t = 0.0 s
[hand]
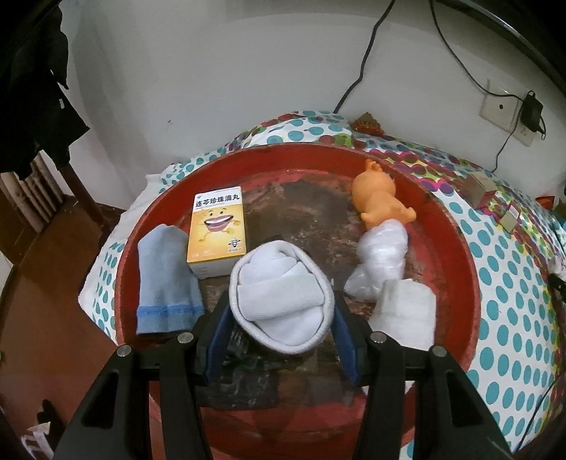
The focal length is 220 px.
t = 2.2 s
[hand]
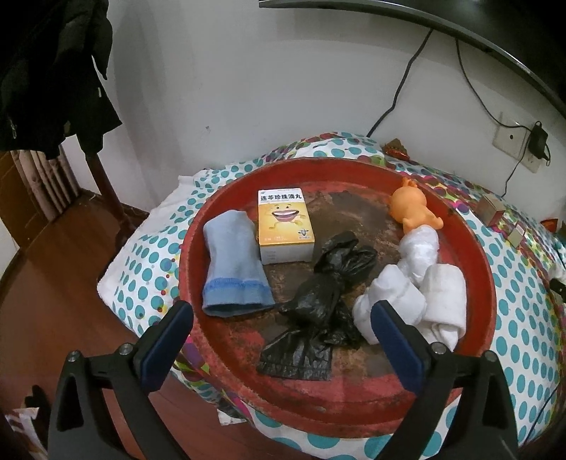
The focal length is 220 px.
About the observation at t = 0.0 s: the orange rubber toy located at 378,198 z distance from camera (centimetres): 18.3
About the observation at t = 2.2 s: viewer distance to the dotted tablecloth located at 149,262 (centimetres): 34.3
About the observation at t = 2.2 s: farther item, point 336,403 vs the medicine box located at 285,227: medicine box located at 285,227
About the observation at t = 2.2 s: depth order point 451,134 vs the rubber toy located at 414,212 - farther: point 451,134
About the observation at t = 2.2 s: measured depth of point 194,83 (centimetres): 45.6
